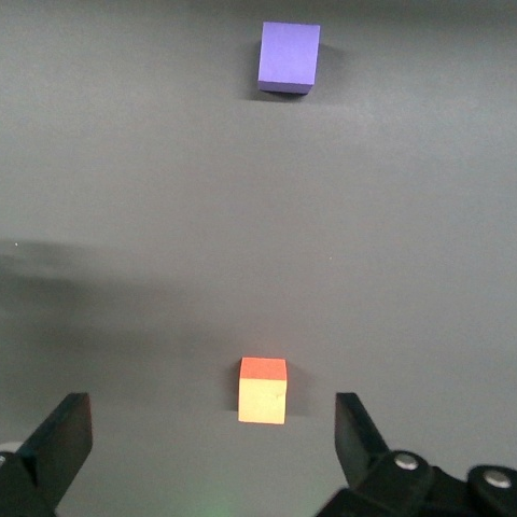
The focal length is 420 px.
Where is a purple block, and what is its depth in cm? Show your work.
Location: (290, 43)
Edge pixels: (261, 55), (316, 60)
Size in the image = sqrt((316 - 261)**2 + (60 - 55)**2) = 55 px
True size ~ 5.8 cm
Depth = focal length * true size / size in the image = 420 * 5.8 / 55 = 44.3 cm
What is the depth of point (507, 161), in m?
0.501
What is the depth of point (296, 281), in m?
0.554
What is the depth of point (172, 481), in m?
0.638
